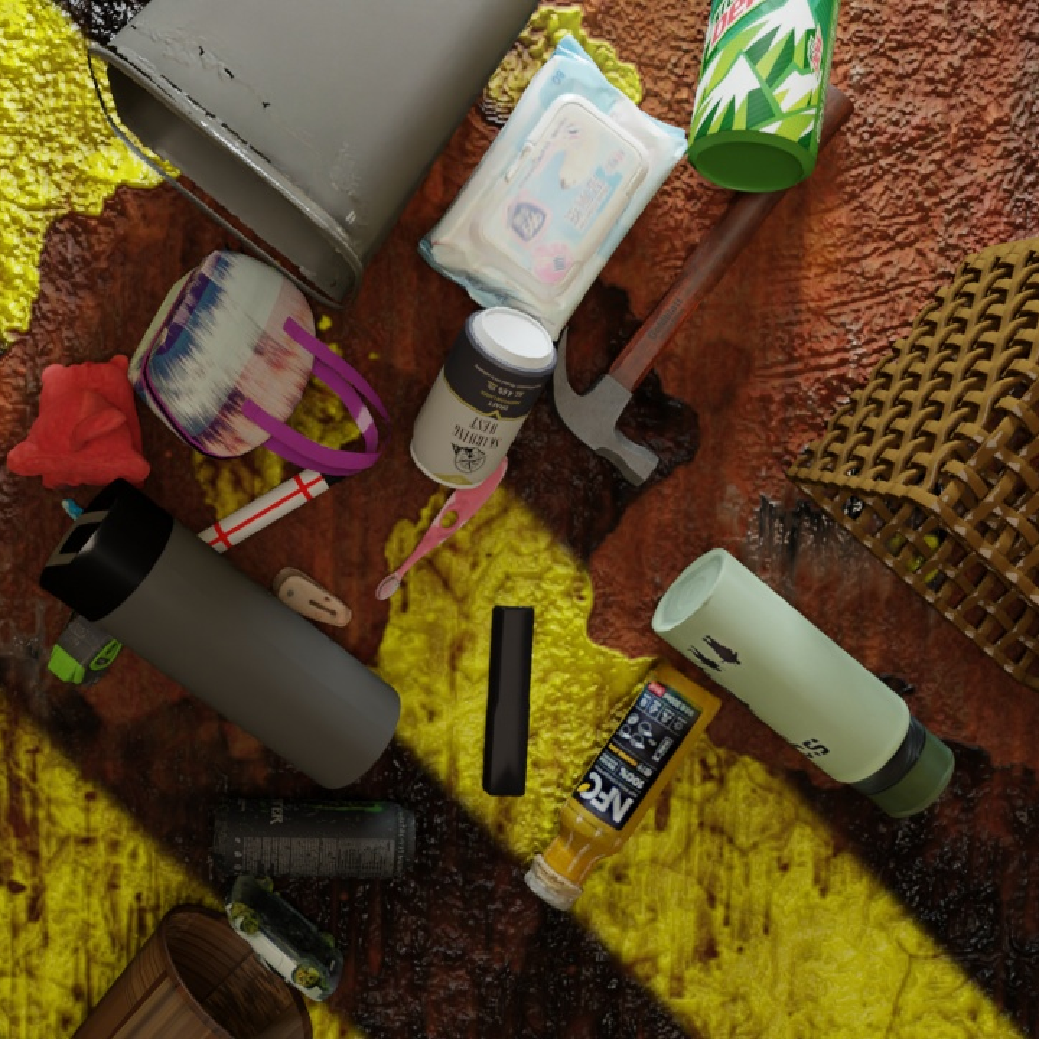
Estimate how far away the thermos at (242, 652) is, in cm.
85.2
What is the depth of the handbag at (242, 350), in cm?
86.9
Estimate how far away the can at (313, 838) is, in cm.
92.1
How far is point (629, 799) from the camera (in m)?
0.914
